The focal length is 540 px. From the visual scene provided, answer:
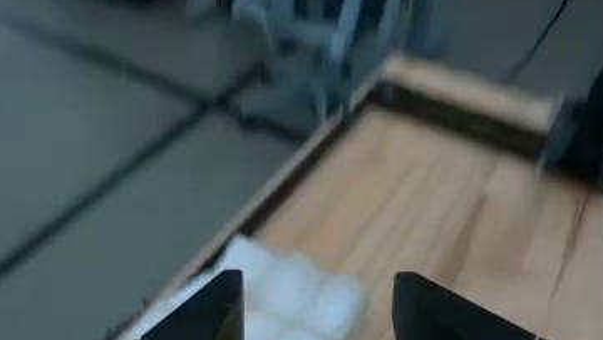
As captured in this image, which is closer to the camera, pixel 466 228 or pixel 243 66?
pixel 466 228

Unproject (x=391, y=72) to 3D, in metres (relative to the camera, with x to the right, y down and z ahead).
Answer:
(0.176, -0.192, 1.106)

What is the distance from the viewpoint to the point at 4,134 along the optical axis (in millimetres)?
2266

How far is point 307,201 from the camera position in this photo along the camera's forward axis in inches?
33.01

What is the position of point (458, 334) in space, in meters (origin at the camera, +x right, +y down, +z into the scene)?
(0.022, 0.023, 0.077)

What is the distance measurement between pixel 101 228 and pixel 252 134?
76.6 centimetres

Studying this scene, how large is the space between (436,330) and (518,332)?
0.01 metres

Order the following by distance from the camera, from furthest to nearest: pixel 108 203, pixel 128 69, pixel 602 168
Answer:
pixel 128 69, pixel 108 203, pixel 602 168

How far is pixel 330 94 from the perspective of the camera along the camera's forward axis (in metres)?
2.37

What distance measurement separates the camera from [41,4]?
323.9 centimetres

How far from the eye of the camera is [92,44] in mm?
2896

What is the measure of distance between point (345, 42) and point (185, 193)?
80.8cm

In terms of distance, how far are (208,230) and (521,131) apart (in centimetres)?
121.6

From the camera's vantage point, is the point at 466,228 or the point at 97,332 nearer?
the point at 466,228

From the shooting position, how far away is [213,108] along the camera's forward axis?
249.2 cm

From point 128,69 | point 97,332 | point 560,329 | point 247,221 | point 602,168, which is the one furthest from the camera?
point 128,69

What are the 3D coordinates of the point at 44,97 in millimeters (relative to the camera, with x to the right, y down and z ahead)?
(-1205, -337, 2490)

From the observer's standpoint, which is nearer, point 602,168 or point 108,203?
point 602,168

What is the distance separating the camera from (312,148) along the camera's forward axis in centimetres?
91.4

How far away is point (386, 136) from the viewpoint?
0.97 metres

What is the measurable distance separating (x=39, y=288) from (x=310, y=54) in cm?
167.8

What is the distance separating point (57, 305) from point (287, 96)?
1397 mm

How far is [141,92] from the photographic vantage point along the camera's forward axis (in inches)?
101.00
